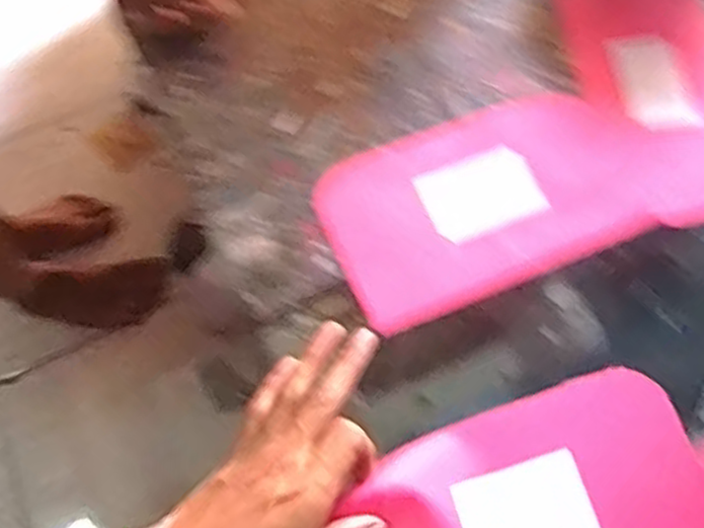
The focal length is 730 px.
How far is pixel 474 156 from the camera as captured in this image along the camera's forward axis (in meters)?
0.547

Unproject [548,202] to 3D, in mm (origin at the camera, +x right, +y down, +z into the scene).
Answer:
(146, -46, 529)

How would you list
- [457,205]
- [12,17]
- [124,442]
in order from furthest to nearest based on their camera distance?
[12,17]
[124,442]
[457,205]

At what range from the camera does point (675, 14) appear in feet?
1.917

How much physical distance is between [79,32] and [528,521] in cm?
106.9

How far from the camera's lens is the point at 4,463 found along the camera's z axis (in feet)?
3.543

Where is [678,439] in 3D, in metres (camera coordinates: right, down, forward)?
(0.208, 0.109, 0.476)

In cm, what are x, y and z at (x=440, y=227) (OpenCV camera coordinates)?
(6.5, -2.8, 52.7)

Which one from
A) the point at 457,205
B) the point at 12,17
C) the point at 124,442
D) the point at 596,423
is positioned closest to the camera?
the point at 596,423

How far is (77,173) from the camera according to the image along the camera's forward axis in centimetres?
118.2

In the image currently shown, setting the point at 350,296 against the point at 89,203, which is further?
the point at 89,203

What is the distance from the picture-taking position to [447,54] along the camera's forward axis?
57.6 cm

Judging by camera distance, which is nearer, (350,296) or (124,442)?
(350,296)

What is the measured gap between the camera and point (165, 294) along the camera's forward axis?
1.146 metres

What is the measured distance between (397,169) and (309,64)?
4.47 inches

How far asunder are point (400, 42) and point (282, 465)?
0.336 meters

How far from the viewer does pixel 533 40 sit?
0.582 metres

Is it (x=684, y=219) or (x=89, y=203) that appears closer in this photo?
(x=684, y=219)

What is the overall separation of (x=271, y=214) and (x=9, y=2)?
113.6 cm

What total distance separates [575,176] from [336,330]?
0.216m

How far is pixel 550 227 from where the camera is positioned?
0.522 m

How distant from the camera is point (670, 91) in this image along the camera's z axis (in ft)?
1.837

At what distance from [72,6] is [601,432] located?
132.9cm
